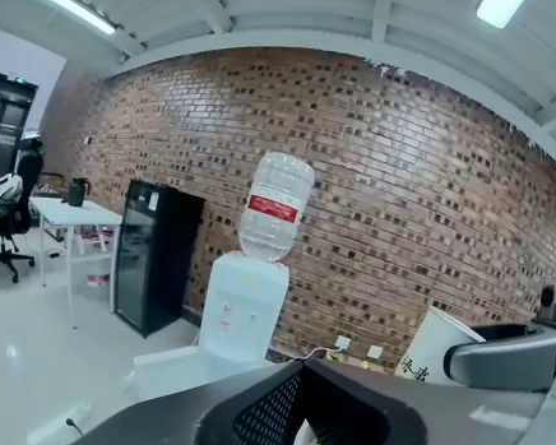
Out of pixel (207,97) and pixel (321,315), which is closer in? pixel (321,315)
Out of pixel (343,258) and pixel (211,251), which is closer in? pixel (343,258)
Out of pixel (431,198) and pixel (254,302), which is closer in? pixel (254,302)
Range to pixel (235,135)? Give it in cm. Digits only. 138.1
